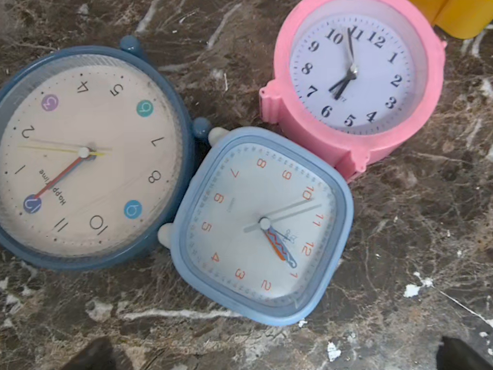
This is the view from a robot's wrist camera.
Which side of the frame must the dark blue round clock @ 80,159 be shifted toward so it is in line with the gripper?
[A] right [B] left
A
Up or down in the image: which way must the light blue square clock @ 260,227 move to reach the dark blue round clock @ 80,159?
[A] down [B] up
B
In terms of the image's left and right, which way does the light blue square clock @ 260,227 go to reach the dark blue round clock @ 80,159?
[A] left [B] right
A
